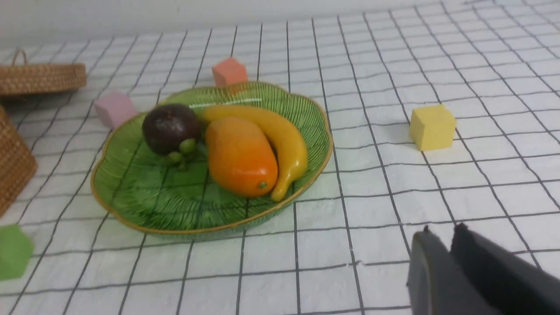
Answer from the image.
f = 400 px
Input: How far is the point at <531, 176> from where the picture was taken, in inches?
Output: 15.3 in.
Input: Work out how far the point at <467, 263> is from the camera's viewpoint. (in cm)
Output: 9.2 cm.
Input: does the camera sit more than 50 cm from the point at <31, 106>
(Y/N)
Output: Y.
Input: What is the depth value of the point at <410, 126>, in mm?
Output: 453 mm.
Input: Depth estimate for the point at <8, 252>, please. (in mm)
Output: 347 mm.
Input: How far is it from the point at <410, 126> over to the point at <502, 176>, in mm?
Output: 109 mm.
